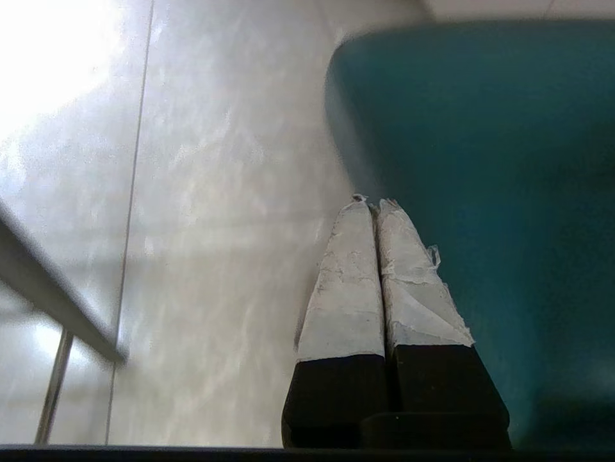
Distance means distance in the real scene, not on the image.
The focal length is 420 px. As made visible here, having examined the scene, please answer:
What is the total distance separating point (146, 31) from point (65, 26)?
24.5 centimetres

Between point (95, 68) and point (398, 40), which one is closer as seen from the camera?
point (398, 40)

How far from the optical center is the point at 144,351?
749 millimetres

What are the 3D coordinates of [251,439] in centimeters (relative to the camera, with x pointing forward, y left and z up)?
(66.9, 9.1, -33.9)

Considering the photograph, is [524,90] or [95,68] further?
[95,68]

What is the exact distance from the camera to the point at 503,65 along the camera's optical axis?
0.28 metres

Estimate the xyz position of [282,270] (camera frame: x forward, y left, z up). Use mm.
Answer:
(876, 51, -83)

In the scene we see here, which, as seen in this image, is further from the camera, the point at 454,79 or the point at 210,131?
the point at 210,131

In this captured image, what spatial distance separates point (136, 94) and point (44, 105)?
22.9 cm

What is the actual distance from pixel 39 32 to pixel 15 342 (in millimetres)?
1045

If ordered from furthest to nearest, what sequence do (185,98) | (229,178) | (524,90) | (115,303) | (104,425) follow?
(185,98) → (229,178) → (115,303) → (104,425) → (524,90)

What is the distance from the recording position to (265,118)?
1.17 meters

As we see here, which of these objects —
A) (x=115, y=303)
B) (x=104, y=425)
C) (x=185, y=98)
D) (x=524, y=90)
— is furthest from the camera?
(x=185, y=98)

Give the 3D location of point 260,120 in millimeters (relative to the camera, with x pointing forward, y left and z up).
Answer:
(1166, 130, 309)

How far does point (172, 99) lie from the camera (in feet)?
3.90

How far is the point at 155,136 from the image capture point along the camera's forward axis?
3.574ft

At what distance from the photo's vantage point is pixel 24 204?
3.026 feet

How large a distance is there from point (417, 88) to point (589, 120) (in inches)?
4.91

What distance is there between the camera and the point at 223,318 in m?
0.80

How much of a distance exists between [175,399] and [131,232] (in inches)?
14.75

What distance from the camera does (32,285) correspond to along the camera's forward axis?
1.517ft

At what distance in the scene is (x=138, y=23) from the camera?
140.7cm

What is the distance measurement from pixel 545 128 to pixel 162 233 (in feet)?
2.60
